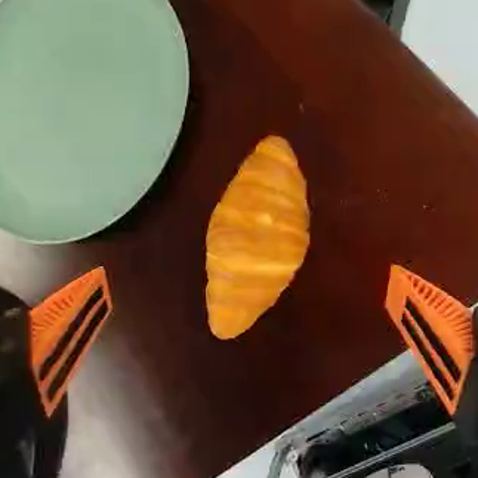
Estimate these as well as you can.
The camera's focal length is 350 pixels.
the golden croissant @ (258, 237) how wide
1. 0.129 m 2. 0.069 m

2

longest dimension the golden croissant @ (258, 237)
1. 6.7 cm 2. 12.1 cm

2

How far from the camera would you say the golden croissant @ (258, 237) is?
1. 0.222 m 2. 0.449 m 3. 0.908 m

1

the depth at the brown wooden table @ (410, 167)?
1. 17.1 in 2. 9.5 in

2

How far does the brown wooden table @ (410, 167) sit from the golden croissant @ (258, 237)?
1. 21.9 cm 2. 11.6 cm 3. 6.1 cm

2

